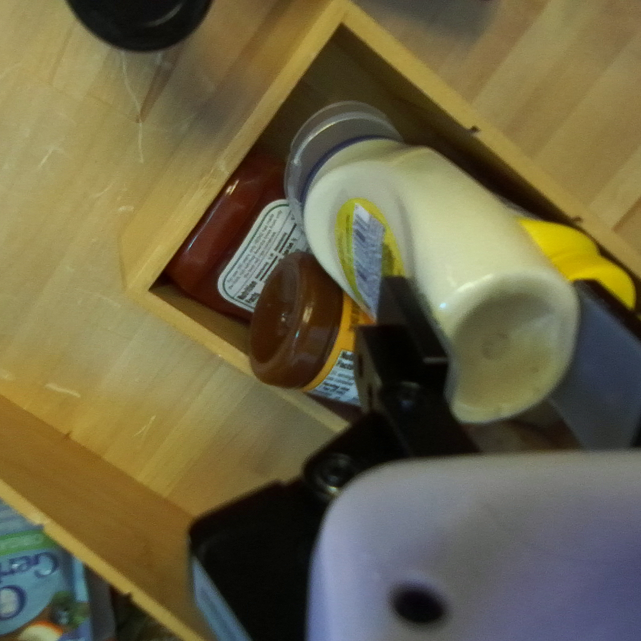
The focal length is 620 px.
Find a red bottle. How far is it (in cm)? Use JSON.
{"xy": [234, 244], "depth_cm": 27.0}
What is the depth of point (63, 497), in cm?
33.4
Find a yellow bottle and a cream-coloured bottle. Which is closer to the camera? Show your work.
Yellow bottle: at (583, 255), depth ~ 22.1 cm
Cream-coloured bottle: at (447, 237), depth ~ 16.1 cm
Comparison: 16.1 < 22.1
Answer: cream-coloured bottle
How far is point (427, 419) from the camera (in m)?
0.116
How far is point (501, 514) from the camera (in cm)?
8.2
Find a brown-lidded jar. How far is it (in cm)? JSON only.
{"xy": [294, 321], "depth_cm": 24.0}
